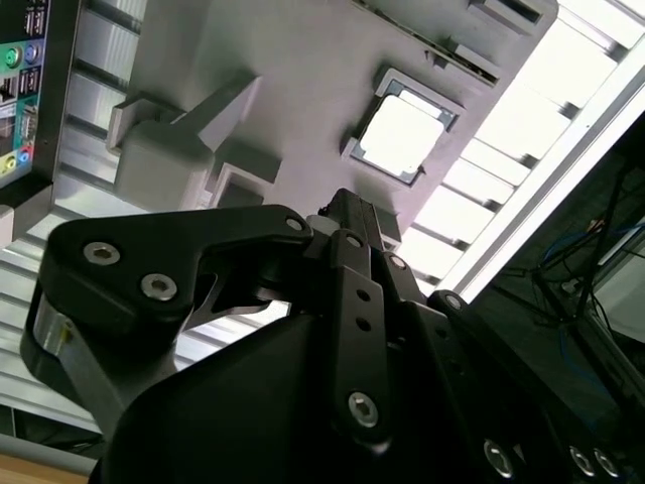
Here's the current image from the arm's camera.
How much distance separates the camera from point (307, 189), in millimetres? 292 mm
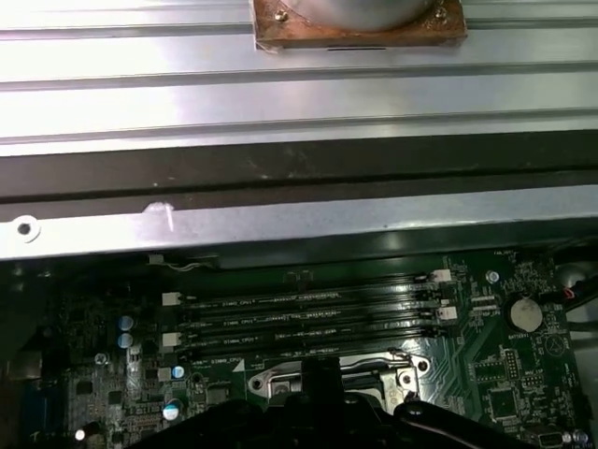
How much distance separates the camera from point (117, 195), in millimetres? 68 mm
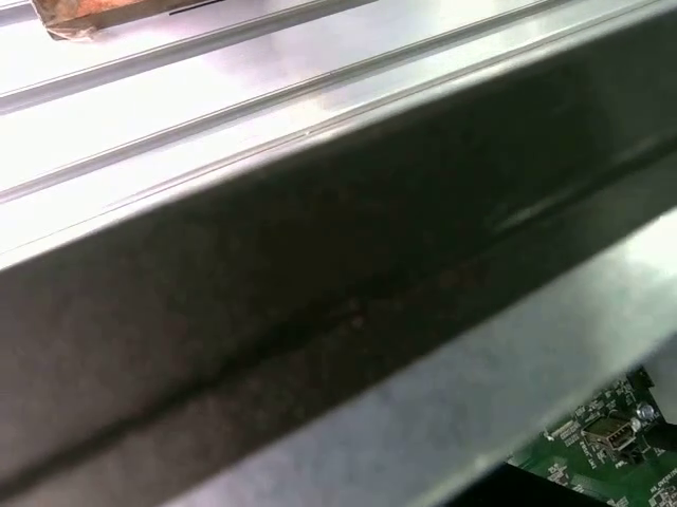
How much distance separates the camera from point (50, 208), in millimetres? 180 mm
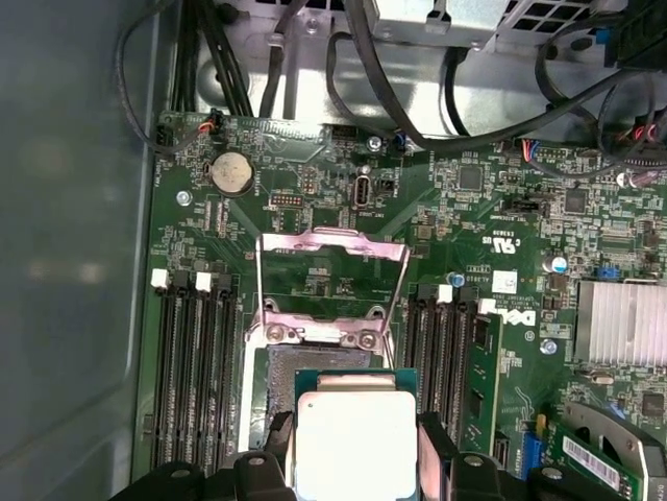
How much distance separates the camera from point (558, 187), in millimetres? 221 mm
